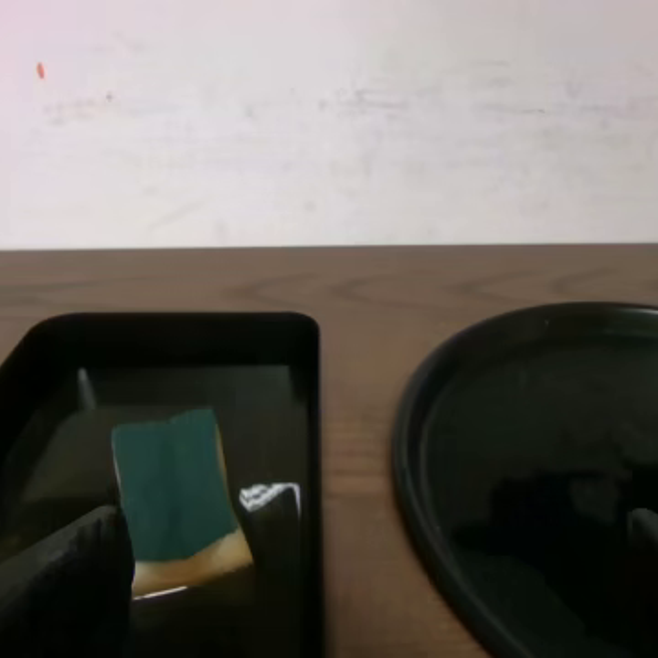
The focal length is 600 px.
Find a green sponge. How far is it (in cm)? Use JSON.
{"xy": [176, 505], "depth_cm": 28.8}
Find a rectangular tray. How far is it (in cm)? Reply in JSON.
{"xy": [103, 371], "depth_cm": 41.1}
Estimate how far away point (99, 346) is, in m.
0.411
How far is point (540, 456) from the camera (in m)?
0.353
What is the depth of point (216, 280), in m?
0.545
